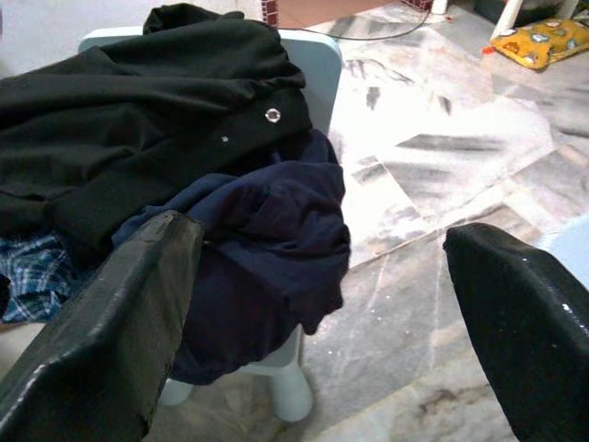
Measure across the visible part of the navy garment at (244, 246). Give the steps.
Actual size ≈ 17.0 cm
Opposite edges: (212, 174), (286, 337)
Apparent size = √((286 - 212)² + (337 - 174)²) = 179 px
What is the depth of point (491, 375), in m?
0.08
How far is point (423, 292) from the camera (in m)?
0.91
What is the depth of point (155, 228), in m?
0.08
